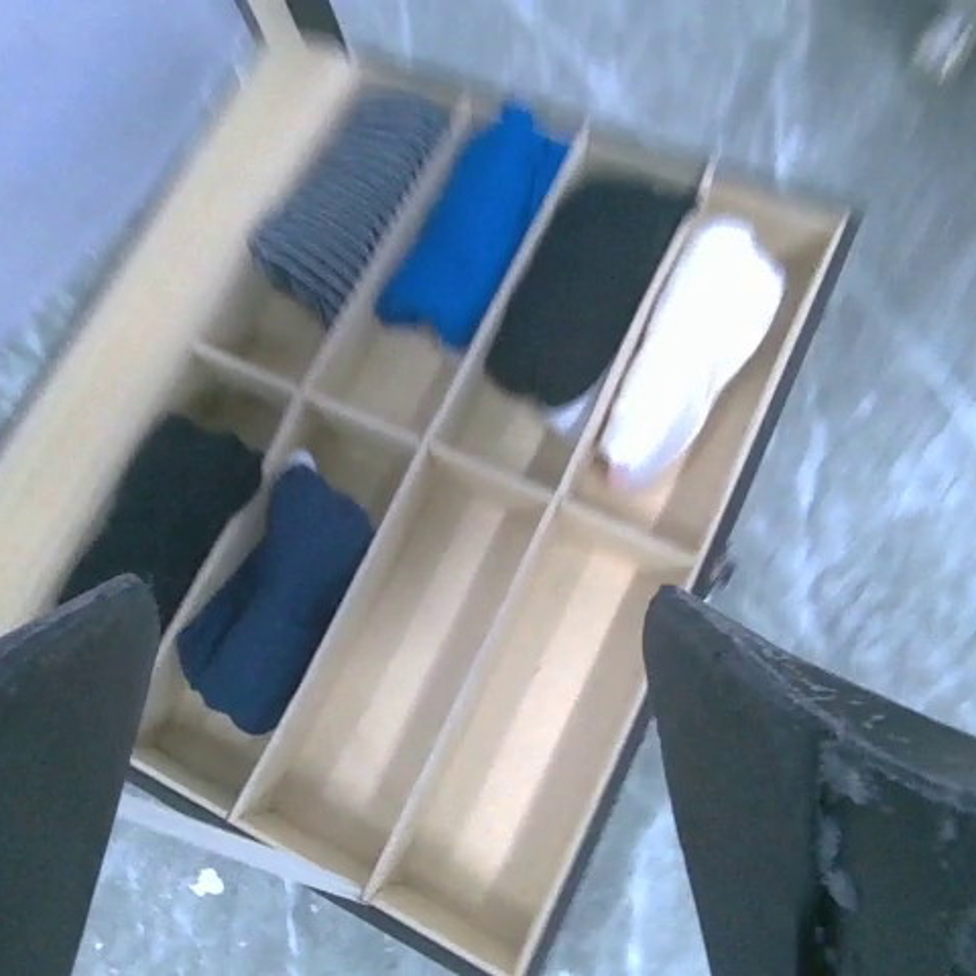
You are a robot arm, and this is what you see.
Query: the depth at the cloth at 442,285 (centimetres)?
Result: Around 38.0 cm.
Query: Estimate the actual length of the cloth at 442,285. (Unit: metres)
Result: close to 0.106 m
